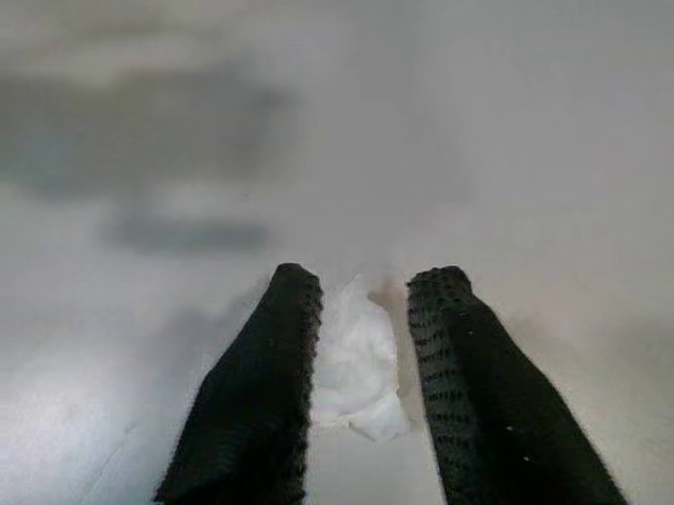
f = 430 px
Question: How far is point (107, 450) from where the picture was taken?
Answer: 148 mm

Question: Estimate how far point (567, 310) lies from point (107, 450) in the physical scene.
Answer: 175 mm

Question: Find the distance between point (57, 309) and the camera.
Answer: 165 mm

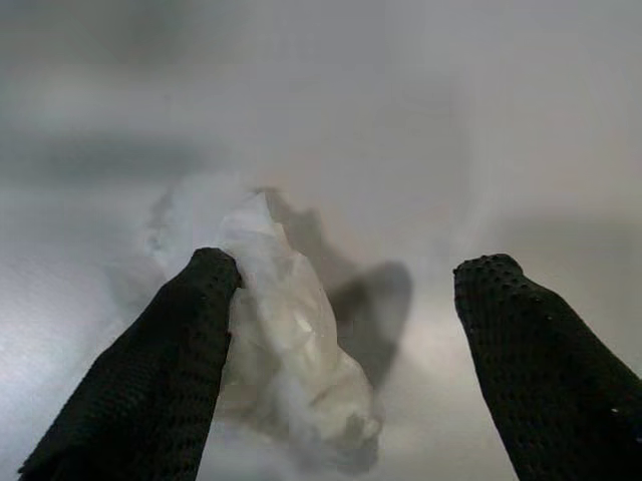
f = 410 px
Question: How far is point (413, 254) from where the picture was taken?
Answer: 119 mm

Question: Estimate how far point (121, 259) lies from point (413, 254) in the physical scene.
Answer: 80 mm

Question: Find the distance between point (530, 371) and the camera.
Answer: 66 mm

